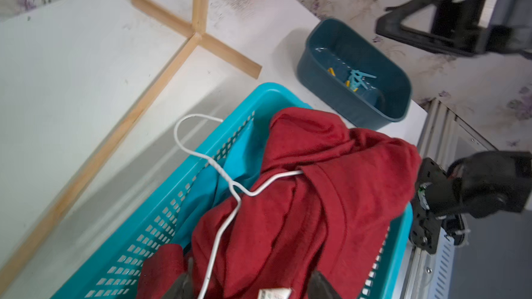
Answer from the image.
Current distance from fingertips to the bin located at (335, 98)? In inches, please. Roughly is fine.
16
